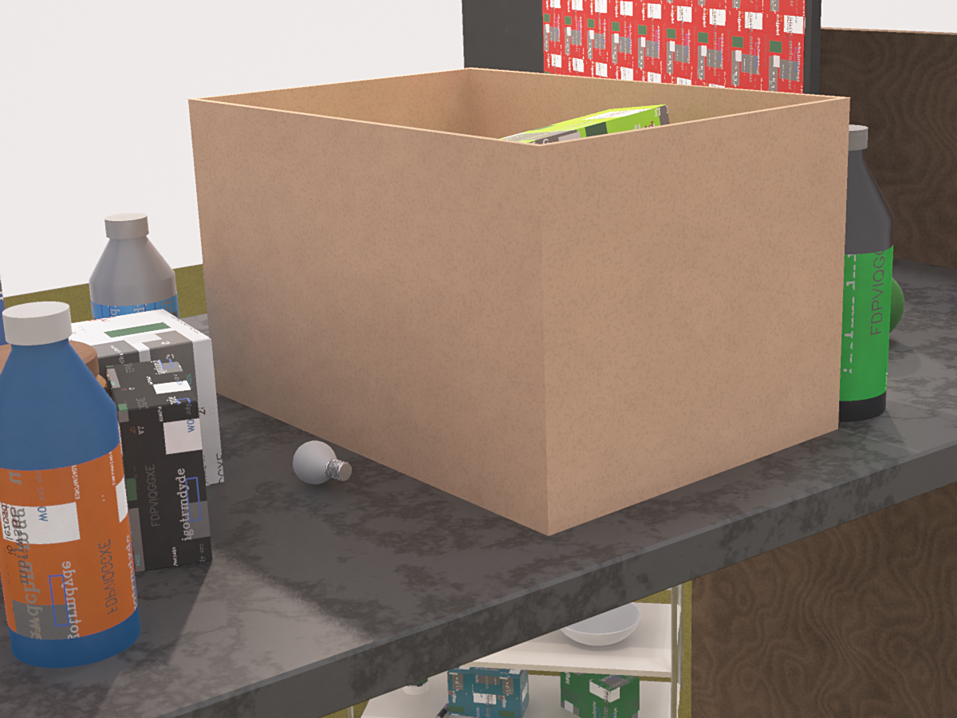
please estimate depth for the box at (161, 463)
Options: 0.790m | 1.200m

0.790m

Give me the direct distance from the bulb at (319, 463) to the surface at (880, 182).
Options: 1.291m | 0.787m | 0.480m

0.787m

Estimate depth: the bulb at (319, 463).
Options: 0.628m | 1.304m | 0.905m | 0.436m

0.905m

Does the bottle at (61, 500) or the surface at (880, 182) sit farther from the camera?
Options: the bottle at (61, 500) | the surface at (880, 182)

the surface at (880, 182)

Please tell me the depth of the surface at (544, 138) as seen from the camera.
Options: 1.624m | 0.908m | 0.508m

0.908m

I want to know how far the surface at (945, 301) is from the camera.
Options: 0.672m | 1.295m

1.295m

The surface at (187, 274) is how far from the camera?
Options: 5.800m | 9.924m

5.800m

